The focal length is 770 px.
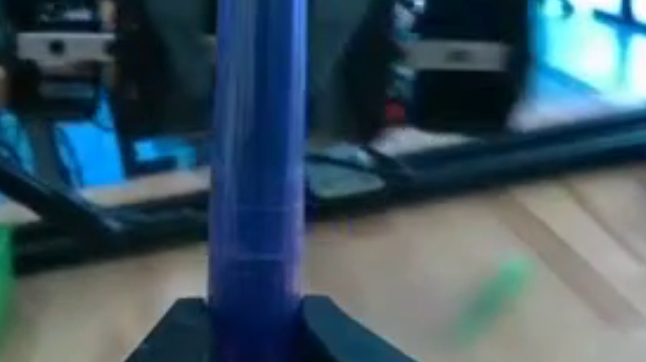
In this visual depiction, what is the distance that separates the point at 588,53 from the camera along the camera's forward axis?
3669 mm

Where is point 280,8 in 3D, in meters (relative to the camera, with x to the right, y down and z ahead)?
(-0.006, -0.021, 0.097)

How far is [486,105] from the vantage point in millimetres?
287

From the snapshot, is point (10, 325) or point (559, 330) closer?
point (559, 330)

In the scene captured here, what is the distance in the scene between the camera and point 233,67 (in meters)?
0.10

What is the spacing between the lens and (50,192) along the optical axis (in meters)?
0.57

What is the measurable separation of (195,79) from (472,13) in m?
0.10

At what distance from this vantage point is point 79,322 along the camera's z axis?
50.0cm

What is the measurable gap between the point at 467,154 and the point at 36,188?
0.34 meters

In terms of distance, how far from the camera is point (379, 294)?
49.1 centimetres

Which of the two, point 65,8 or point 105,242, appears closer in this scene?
point 65,8

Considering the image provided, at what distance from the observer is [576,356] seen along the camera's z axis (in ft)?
1.34

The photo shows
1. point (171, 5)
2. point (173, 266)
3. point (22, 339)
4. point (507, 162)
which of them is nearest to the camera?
point (171, 5)

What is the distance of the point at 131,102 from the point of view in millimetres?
259

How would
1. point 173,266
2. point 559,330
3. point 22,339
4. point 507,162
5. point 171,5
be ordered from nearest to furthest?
point 171,5 < point 559,330 < point 22,339 < point 173,266 < point 507,162

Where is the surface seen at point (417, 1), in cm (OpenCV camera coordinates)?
(3.0, -6.0, 27.0)

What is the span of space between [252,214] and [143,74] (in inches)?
6.57

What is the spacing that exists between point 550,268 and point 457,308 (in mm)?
70

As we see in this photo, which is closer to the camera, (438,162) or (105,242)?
(105,242)

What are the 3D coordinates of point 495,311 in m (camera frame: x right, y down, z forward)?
(0.095, 0.074, 0.455)

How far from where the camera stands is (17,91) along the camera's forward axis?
268mm

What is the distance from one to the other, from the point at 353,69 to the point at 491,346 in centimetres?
22.8

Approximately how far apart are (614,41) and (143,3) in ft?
12.49
